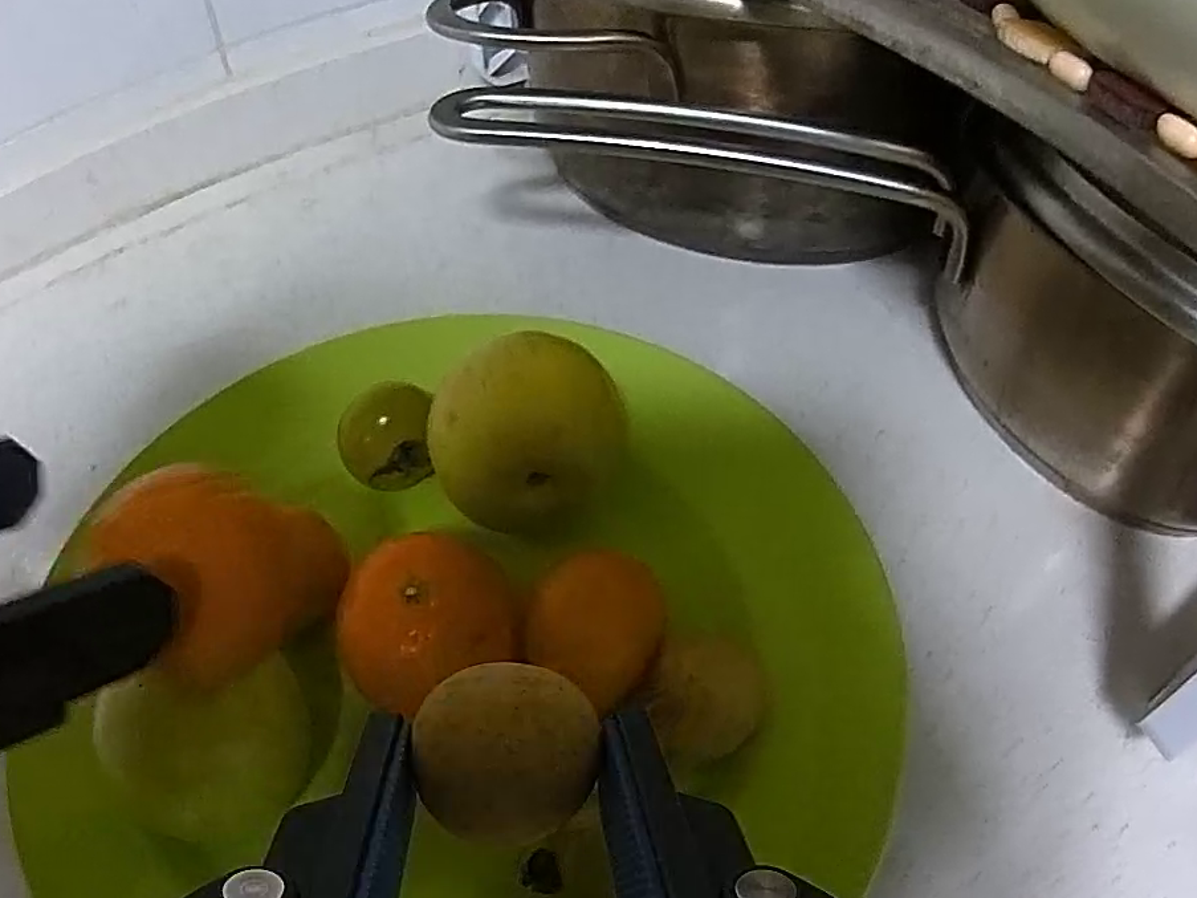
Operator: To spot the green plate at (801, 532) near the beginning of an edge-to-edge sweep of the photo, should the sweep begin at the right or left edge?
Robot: right
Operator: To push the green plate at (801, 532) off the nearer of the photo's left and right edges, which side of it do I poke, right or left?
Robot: left
